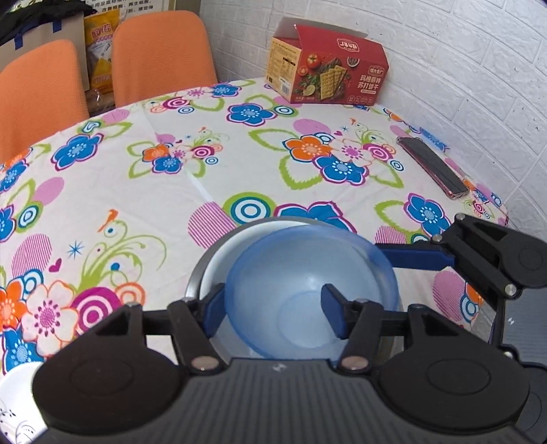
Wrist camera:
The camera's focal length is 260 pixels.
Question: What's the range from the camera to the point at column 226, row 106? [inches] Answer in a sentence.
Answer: From the lens, the point at column 226, row 106 is about 15.5 in away.

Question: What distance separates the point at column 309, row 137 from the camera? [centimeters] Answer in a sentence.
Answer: Relative to the camera, the point at column 309, row 137 sits at a depth of 36.8 cm.

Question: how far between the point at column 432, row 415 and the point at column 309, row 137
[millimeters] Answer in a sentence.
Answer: The 3D distance between the point at column 432, row 415 and the point at column 309, row 137 comes to 375 mm.

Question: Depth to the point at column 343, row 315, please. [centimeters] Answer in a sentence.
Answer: The estimated depth of the point at column 343, row 315 from the camera is 10.8 cm.

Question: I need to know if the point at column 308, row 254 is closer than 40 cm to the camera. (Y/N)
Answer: Y

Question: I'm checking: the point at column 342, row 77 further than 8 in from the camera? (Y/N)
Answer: Y

